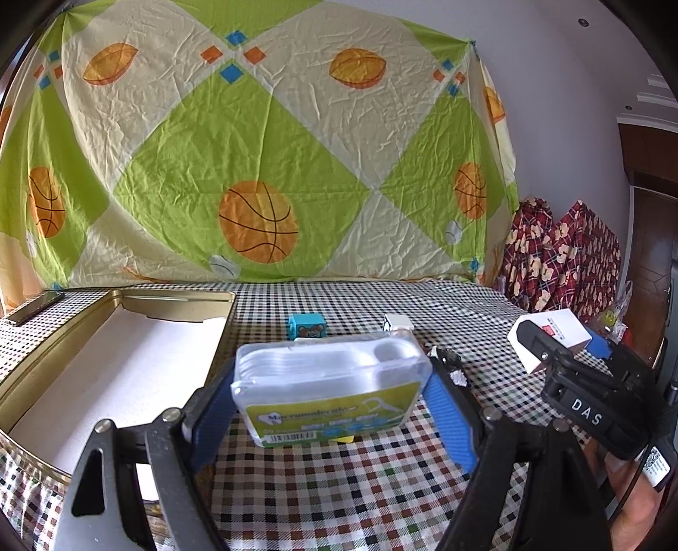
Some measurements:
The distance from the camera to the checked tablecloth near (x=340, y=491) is 126mm.
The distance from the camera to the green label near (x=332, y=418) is 92mm.
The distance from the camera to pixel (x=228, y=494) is 109mm.
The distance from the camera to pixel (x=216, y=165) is 414mm.
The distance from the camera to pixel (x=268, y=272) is 518mm.
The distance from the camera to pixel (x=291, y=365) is 90mm.
